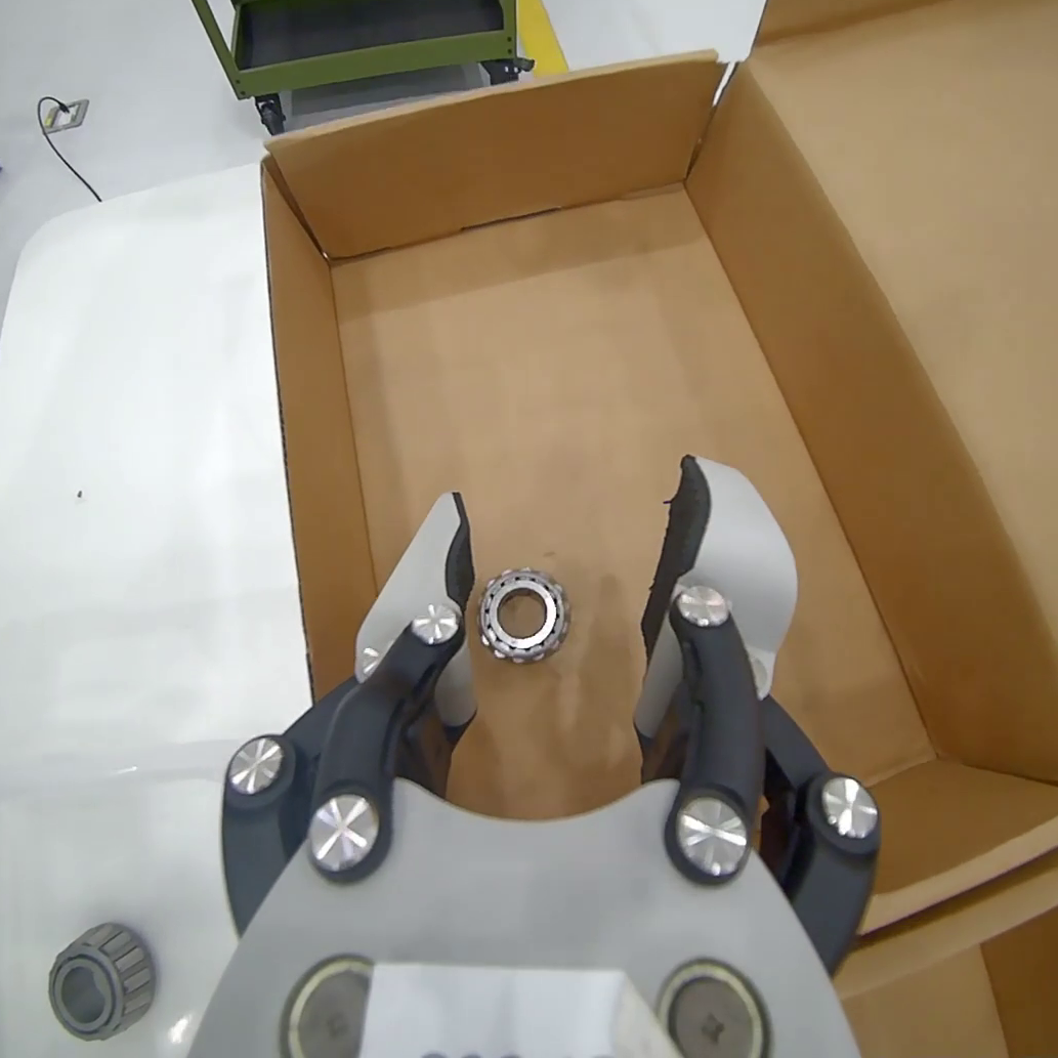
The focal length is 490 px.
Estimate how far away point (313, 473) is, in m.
0.171
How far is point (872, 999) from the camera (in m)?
0.154
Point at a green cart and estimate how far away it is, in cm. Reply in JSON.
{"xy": [300, 31], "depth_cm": 102.3}
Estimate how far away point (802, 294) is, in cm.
19.5
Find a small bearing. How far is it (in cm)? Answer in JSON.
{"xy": [513, 583], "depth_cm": 19.0}
